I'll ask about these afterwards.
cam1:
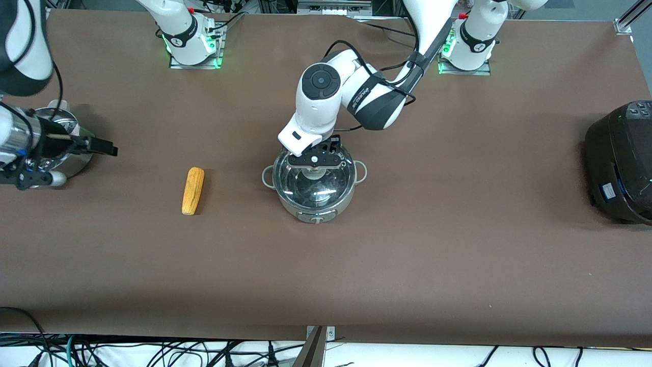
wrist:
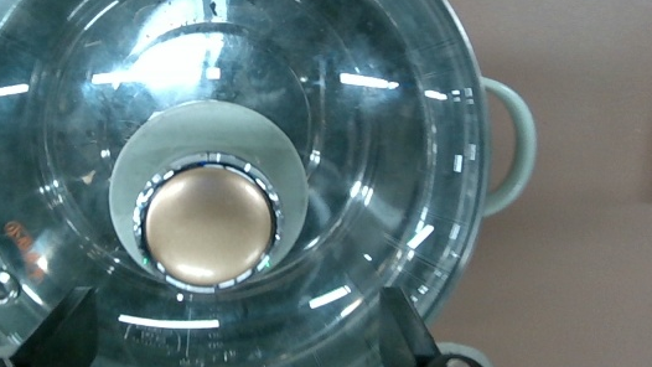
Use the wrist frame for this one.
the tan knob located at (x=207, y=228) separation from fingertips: 3.6 cm
